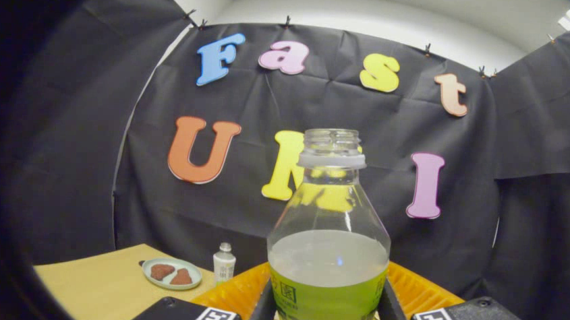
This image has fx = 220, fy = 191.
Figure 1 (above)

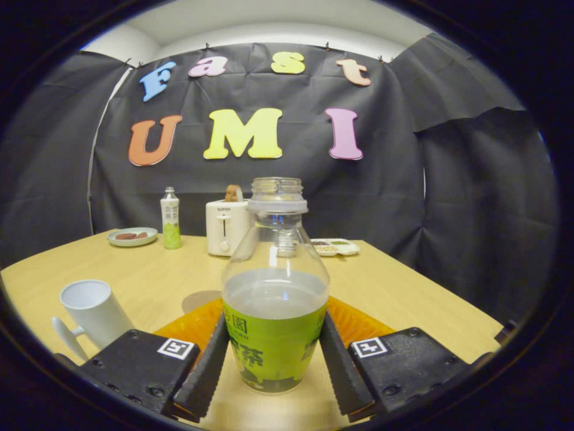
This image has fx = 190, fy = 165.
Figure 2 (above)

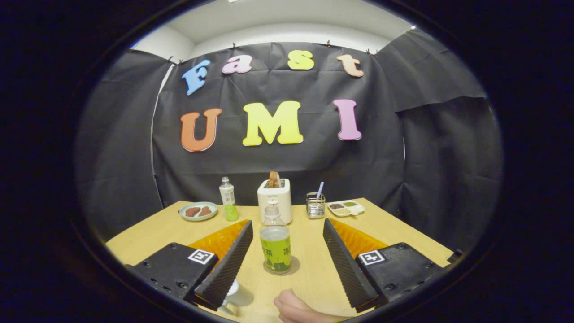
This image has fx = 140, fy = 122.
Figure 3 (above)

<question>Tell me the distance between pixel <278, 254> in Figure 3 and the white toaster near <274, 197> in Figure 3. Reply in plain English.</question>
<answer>Around 11 in.</answer>
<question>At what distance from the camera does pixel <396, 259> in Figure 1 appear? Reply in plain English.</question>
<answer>About 26 in from the camera.</answer>
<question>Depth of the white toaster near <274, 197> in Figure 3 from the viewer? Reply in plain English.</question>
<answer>It's about 20 in away.</answer>
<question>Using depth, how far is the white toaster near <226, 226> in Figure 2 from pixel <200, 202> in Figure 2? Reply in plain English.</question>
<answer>Close to 14 in.</answer>
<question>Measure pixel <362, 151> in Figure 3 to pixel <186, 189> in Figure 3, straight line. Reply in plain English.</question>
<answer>It's about 45 in.</answer>
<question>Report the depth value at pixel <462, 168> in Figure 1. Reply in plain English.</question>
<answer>28 in, roughly.</answer>
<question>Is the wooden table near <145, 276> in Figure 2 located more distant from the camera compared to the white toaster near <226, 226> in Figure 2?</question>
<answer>no</answer>
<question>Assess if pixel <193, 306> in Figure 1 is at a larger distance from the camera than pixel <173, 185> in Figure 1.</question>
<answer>no</answer>
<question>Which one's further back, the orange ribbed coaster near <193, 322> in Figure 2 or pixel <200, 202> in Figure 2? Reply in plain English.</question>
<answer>Looks like pixel <200, 202> in Figure 2.</answer>
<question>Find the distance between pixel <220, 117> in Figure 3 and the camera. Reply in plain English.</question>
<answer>Somewhere near 30 in.</answer>
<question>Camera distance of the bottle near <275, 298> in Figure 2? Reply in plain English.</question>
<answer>The depth is 3 in.</answer>
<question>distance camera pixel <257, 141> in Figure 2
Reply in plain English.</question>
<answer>I'd estimate 30 in.</answer>
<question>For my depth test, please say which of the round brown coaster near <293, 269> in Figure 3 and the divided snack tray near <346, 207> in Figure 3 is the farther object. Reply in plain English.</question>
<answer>The divided snack tray, I'd say.</answer>
